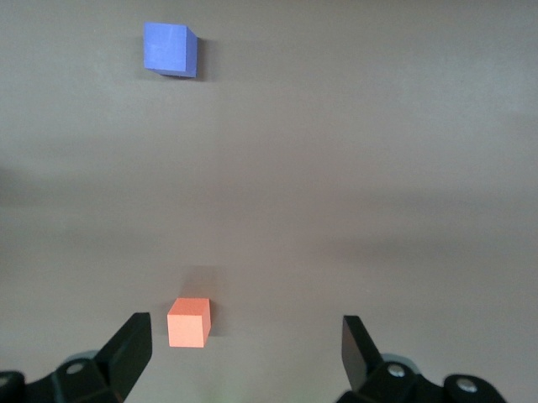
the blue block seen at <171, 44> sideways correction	Left 13 cm
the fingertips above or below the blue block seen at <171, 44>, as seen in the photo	Below
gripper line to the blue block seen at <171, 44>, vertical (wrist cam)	Up 25 cm
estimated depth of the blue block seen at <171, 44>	45 cm
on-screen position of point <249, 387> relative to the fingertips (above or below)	Below
